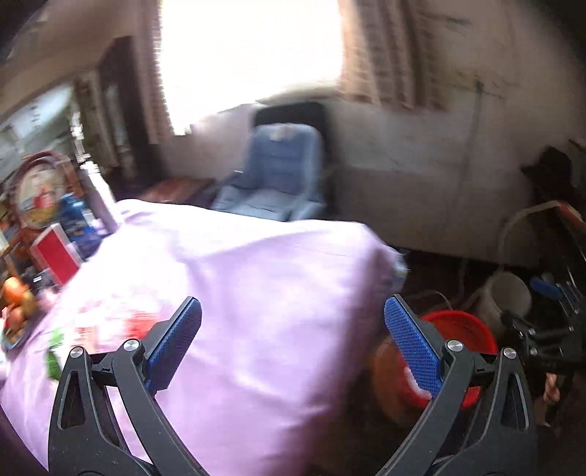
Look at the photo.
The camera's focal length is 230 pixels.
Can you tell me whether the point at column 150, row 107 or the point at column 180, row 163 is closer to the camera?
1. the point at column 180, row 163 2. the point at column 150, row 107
2
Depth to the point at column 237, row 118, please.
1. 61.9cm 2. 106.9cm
2
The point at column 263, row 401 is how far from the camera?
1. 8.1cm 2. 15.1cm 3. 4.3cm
2
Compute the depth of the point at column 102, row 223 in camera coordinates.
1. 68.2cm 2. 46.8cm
2
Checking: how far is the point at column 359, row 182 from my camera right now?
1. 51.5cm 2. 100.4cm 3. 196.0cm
2
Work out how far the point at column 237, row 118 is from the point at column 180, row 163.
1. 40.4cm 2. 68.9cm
2
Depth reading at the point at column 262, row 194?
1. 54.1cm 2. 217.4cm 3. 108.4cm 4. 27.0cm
3
